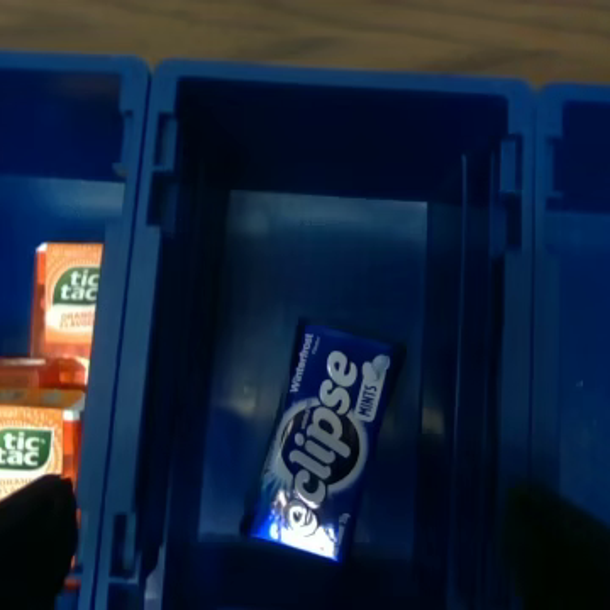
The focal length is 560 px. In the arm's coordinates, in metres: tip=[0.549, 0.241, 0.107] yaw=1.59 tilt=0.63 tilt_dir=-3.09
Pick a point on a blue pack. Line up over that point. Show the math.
Blue pack: at (324, 431)
Going straight down, the gripper lands at: (304, 432)
Offset right in the picture ≈ 0.008 m
Offset up in the picture ≈ 0.001 m
Picture right, in the arm's axes = (cos(yaw), sin(yaw)) = (cos(1.59), sin(1.59)) = (-0.019, 1.000)
Picture up, in the arm's axes = (-sin(yaw), cos(yaw)) = (-1.000, -0.019)
Move = offset right × picture right + offset up × picture up = 0.008 × (-0.019, 1.000) + 0.001 × (-1.000, -0.019) = (-0.001, 0.008) m
Target = tip + move = (0.549, 0.241) + (-0.001, 0.008) = (0.548, 0.249) m
Distance to move = √((-0.001)² + 0.008²) = 0.008 m
Lined up before moving (within 0.02 m)? 0.008 < 0.02, so yes
